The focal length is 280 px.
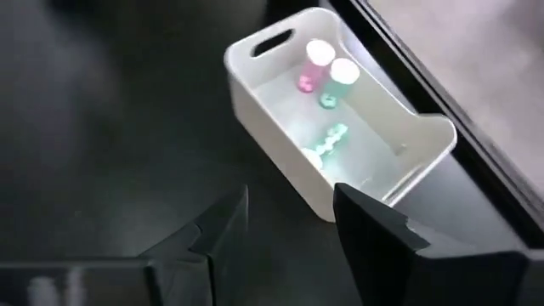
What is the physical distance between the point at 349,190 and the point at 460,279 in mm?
51

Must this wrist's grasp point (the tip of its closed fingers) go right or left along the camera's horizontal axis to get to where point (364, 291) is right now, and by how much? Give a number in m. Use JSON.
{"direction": "right", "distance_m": 0.018}

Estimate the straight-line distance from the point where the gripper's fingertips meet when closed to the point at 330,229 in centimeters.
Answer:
18.4

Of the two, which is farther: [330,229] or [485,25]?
[485,25]

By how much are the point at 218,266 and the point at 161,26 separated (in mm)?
377

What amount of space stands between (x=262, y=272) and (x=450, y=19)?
2.164 m

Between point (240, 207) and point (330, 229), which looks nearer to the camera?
point (240, 207)

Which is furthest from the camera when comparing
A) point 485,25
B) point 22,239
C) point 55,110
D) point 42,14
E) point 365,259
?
point 485,25

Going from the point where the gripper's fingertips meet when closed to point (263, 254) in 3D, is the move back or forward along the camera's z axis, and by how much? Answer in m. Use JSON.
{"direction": "forward", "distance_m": 0.148}

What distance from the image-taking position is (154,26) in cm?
35.9

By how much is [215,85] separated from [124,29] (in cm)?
14.6

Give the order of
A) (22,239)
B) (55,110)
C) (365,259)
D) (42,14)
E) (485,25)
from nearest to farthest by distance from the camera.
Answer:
(365,259), (22,239), (55,110), (42,14), (485,25)

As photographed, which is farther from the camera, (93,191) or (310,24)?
(310,24)

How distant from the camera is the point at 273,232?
0.875ft

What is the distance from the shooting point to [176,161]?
284mm

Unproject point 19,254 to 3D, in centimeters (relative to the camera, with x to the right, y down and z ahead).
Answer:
(-21.3, 8.8, 23.0)

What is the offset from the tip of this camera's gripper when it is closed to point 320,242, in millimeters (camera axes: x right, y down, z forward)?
(38, 71, 159)

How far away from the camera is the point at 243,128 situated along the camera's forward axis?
0.311 metres

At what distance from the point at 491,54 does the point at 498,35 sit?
0.215 m

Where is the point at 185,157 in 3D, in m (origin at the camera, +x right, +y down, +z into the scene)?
(-0.089, 0.007, 0.288)

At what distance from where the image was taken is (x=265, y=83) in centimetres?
33.7

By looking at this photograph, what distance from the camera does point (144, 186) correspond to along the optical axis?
0.269 metres

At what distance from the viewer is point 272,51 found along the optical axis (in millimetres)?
297

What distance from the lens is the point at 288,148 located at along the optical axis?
238 mm

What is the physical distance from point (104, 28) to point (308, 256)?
0.366 metres

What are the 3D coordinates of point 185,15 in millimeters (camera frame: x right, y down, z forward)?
(-116, -186, 376)

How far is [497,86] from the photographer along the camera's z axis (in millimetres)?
1559
